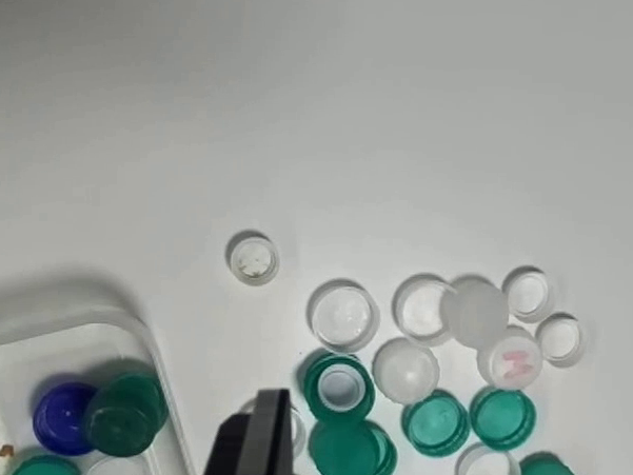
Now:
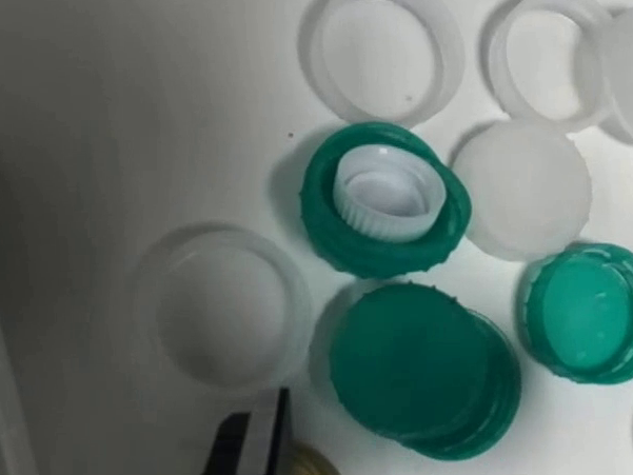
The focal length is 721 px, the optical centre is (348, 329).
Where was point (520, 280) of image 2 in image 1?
[404, 411]
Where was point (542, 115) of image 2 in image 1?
[420, 335]
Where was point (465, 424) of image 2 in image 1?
[371, 474]
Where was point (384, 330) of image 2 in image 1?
[337, 441]
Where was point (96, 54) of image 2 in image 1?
[218, 327]
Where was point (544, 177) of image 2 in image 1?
[417, 367]
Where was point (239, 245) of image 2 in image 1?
hidden
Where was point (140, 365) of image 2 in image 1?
hidden
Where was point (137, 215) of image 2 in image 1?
[235, 393]
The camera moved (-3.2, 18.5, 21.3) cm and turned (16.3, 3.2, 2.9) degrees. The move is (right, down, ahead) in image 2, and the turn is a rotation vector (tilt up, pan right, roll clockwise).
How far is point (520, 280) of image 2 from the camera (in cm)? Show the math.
Match in image 1: (404, 411)
Lens distortion: small
Corrected for the turn = (404, 411) rotated by (-16.3, -3.2, -2.9) degrees = (376, 629)
Shift in y = 629 - 280 = 349 px
Pixels from centre = 629 - 329 = 300 px
Depth = (focal length · move down - pixels from centre · move ahead) / shift = (721 · 18.5 - 300 · 21.3) / 349 = (13338.5 - 6390) / 349 = 6948.5 / 349 = 19.9 cm
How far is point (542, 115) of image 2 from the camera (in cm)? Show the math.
Match in image 1: (420, 335)
Lens distortion: small
Corrected for the turn = (420, 335) rotated by (-16.3, -3.2, -2.9) degrees = (387, 543)
Shift in y = 543 - 115 = 428 px
Pixels from centre = 543 - 329 = 214 px
Depth = (focal length · move down - pixels from centre · move ahead) / shift = (721 · 18.5 - 214 · 21.3) / 428 = (13338.5 - 4558.2) / 428 = 8780.3 / 428 = 20.5 cm
